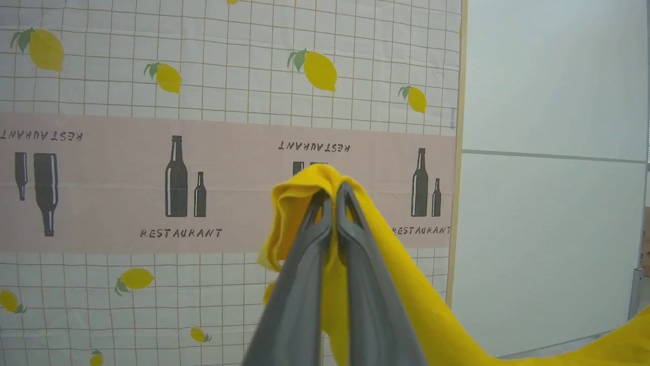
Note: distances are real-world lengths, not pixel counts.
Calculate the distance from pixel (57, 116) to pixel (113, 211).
0.211 metres
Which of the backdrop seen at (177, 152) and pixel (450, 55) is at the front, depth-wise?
the backdrop seen at (177, 152)
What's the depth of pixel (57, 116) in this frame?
0.450 metres
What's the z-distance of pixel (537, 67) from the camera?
0.782 metres
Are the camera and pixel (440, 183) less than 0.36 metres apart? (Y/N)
N
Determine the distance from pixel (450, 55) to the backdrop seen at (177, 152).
0.682 metres
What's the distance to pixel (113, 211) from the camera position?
0.479 metres
